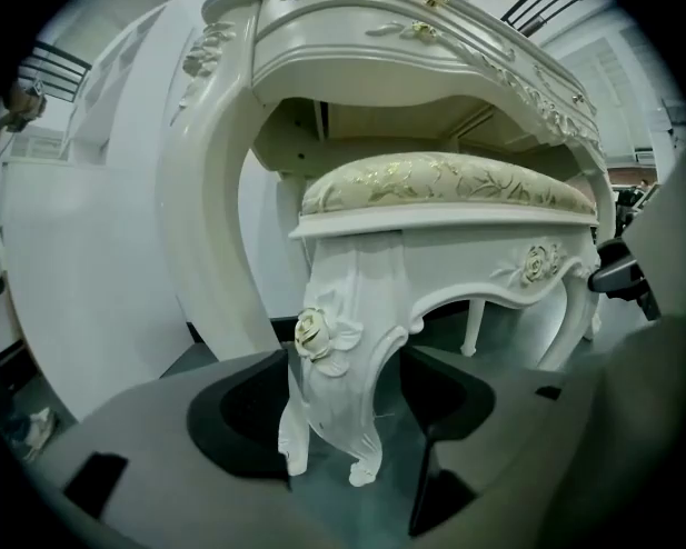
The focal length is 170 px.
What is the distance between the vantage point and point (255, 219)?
383 millimetres

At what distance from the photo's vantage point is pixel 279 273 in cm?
44.3

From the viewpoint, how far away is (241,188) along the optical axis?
1.148 feet

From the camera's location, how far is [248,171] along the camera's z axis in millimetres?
343

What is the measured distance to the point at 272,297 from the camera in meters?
0.453

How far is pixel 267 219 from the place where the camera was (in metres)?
0.392

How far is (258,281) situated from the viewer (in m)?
0.426
